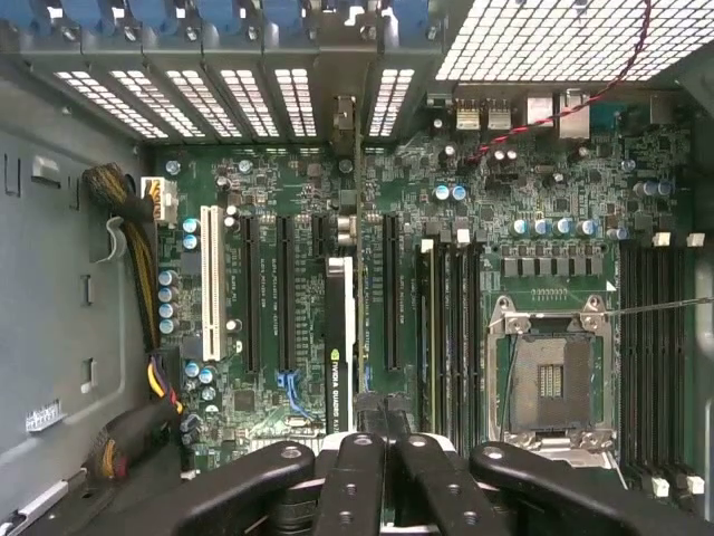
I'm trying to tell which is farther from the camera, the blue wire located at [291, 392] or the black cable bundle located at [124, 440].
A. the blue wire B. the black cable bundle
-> A. the blue wire
